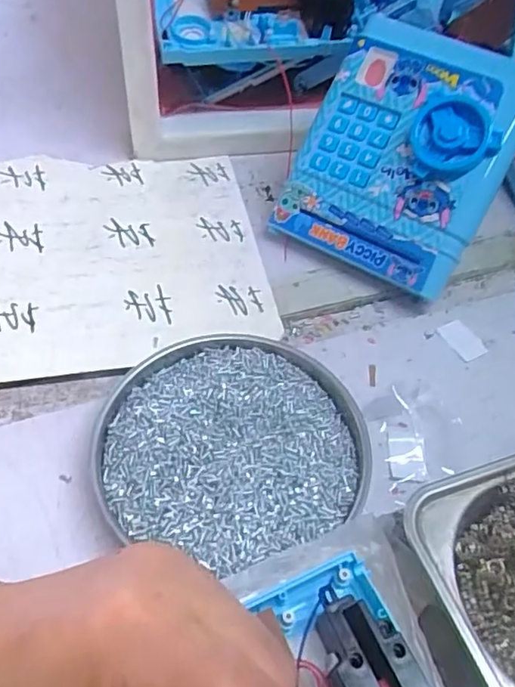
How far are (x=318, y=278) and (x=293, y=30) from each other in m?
0.220

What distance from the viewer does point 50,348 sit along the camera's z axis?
1.148ft

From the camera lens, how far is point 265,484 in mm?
297

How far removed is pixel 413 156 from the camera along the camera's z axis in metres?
0.380

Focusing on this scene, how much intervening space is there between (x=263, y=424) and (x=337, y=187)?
17.9 centimetres

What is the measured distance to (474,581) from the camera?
26.0 centimetres

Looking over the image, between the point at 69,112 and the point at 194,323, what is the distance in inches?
10.97

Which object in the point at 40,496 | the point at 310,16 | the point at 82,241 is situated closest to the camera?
the point at 40,496

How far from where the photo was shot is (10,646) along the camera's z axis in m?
0.170

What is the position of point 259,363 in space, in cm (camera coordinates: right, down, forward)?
(0.1, 1.2, 33.8)

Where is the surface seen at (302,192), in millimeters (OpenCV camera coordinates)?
(32, -106, 408)

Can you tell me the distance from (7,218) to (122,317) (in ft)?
0.437

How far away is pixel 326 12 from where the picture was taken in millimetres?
446

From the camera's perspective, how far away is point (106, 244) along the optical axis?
0.414m

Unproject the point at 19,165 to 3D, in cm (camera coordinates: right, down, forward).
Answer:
(-18.9, -14.1, 46.3)

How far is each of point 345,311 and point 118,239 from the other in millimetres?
168

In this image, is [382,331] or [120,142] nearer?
[382,331]

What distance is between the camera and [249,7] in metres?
0.477

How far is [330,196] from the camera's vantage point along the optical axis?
400mm

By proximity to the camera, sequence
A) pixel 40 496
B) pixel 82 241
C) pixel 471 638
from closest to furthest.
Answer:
1. pixel 471 638
2. pixel 40 496
3. pixel 82 241

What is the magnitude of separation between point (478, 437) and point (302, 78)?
0.349 meters

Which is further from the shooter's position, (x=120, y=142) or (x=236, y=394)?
(x=120, y=142)
